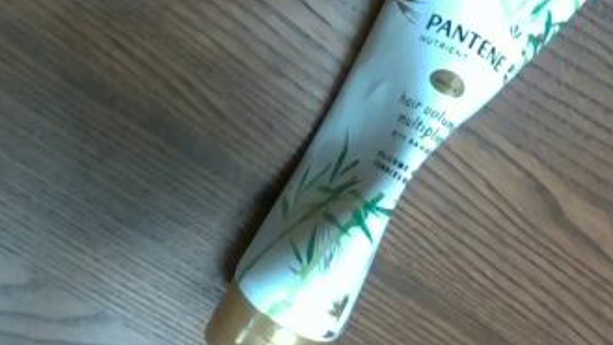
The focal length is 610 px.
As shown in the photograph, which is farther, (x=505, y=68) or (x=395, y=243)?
(x=395, y=243)

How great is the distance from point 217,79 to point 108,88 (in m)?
0.04

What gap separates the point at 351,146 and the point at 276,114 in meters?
0.04

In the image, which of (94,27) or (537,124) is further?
(537,124)

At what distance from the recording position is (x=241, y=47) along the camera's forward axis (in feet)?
0.79

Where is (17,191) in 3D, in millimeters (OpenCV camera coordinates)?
(-120, 8, 244)

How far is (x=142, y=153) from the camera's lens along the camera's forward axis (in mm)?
246

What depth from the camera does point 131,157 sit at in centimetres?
24.6

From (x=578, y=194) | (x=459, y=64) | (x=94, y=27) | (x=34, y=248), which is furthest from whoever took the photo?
(x=578, y=194)

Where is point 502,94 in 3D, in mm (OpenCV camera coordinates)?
(81, -33, 259)

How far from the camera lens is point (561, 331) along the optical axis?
29.6 cm

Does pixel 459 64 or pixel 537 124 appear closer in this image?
pixel 459 64

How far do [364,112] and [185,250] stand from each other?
0.326 ft

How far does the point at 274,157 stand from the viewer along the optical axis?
0.25m

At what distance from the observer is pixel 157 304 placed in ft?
0.88

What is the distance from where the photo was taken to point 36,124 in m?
0.24

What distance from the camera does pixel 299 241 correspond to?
0.22 metres

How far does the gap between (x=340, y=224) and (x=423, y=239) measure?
75 mm

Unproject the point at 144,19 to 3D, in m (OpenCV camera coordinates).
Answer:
(-0.063, -0.059, 0.232)

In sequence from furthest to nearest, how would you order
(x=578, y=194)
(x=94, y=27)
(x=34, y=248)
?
(x=578, y=194) → (x=34, y=248) → (x=94, y=27)

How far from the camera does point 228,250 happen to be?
0.864 ft

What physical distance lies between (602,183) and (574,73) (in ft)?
0.17

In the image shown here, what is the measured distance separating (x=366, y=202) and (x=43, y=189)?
0.13 m
